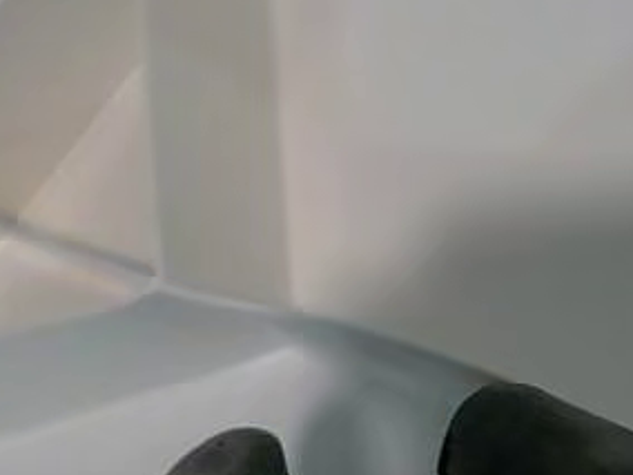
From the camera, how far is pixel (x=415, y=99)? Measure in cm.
15.9 centimetres.
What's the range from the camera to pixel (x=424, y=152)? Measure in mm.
Pixel (x=424, y=152) sits about 153 millimetres away.
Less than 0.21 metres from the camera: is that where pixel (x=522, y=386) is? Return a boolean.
True
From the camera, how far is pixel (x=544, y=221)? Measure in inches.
About 5.2 inches.
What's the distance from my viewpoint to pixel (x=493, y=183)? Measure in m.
Estimated at 0.141 metres.
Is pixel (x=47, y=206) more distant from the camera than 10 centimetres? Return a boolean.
True
